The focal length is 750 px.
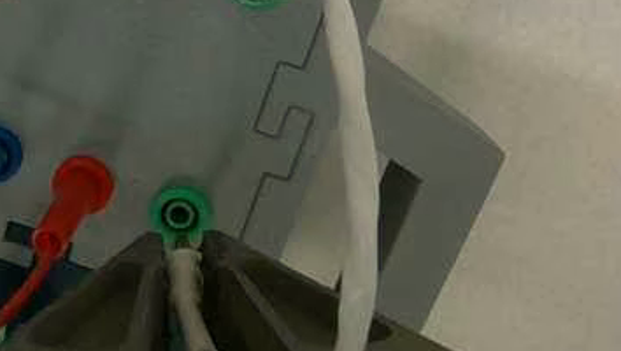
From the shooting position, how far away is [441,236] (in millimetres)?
177

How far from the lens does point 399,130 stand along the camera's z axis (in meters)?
0.17

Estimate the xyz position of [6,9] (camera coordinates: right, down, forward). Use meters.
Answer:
(-0.066, -0.036, 0.151)

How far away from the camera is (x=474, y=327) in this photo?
0.873ft

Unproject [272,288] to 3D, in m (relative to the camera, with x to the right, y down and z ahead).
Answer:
(-0.006, 0.016, 0.110)

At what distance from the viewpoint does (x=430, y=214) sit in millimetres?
175

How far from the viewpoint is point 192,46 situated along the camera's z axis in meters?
0.16

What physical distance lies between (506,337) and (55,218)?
0.561 feet

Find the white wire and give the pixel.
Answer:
[353, 118]

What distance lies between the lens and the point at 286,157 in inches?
6.59

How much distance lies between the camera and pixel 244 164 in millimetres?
168

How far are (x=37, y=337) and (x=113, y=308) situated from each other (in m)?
0.01

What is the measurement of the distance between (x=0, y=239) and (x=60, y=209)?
30 millimetres

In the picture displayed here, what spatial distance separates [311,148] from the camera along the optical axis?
6.58 inches
